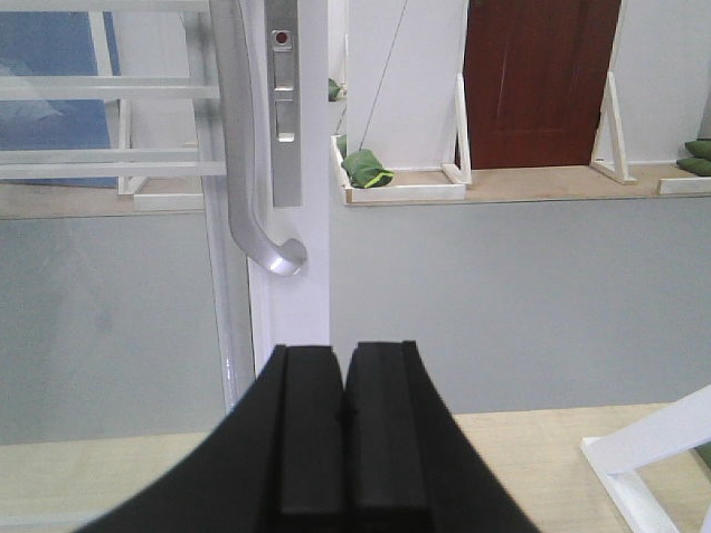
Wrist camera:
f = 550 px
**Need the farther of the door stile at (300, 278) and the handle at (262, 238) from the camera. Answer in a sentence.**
In terms of distance to the camera, between the door stile at (300, 278) and the handle at (262, 238) the larger belongs to the door stile.

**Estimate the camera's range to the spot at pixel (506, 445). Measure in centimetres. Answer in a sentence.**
The estimated depth of the spot at pixel (506, 445) from the camera is 130 centimetres.

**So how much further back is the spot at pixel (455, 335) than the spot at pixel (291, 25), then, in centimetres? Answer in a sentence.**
From the camera, the spot at pixel (455, 335) is more distant than the spot at pixel (291, 25) by 127 centimetres.

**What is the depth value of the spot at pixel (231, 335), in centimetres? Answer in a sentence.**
In this image, the depth of the spot at pixel (231, 335) is roughly 56 centimetres.

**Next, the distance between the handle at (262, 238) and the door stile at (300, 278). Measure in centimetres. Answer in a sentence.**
Measured point to point, the handle at (262, 238) and the door stile at (300, 278) are 9 centimetres apart.

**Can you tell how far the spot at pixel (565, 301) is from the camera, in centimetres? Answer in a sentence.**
In this image, the depth of the spot at pixel (565, 301) is roughly 191 centimetres.

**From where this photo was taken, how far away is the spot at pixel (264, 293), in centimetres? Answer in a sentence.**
The spot at pixel (264, 293) lies at roughly 54 centimetres from the camera.

